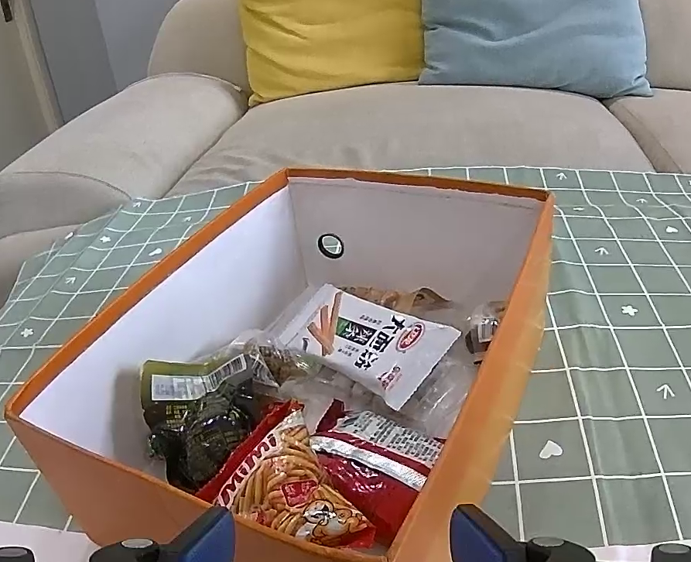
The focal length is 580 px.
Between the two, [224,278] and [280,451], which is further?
[224,278]

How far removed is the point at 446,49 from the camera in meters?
1.029

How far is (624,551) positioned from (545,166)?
21.67 inches

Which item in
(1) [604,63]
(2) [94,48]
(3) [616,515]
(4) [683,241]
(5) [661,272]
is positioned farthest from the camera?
(2) [94,48]

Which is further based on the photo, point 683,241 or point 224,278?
point 683,241

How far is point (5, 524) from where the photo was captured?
320 mm

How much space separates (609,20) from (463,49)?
29.1 cm

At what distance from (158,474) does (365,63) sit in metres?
0.959

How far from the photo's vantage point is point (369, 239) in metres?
0.459

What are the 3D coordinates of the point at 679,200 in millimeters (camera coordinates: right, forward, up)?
(395, 608, 112)

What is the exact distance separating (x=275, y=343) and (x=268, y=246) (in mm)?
75

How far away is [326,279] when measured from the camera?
0.498 metres

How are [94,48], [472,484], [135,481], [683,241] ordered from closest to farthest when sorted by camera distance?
[135,481], [472,484], [683,241], [94,48]

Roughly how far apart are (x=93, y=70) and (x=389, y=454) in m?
2.733

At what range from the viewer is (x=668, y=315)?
1.393 ft

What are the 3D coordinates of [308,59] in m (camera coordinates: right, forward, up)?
(-0.073, 1.114, 0.453)

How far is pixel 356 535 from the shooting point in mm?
240

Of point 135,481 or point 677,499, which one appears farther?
point 677,499

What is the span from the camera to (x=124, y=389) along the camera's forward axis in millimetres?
325

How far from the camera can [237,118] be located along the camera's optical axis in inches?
45.76

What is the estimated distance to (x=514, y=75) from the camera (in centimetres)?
99.2

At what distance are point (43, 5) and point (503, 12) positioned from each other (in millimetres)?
2382

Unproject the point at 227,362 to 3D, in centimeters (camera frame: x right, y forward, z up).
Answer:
(-7.4, 35.2, -5.0)
